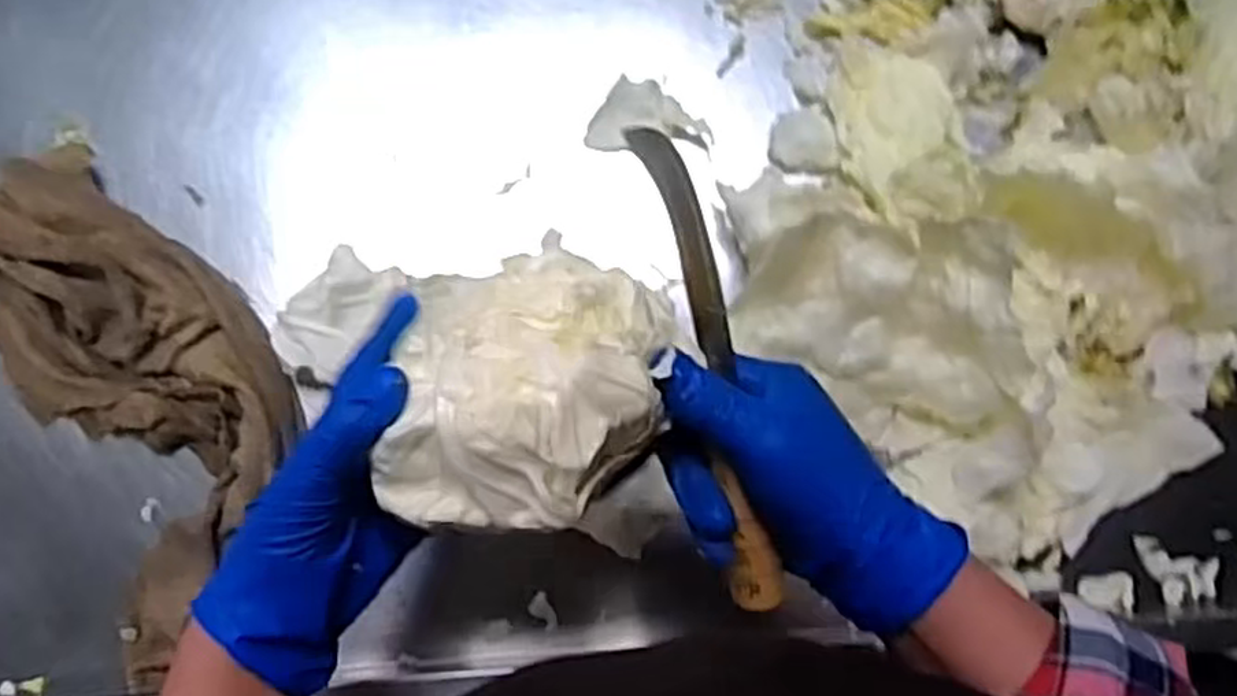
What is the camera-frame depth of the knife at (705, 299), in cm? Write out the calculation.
Edges: (654, 128), (765, 612)
True size across the line of sight: about 19.8 cm
Size in pixels = sqrt((765 - 654)^2 + (612 - 128)^2) = 497 px
Focal length: about 960 px
Depth = focal length * true size / size in pixels = 960 * 19.8 / 497 = 38.2 cm
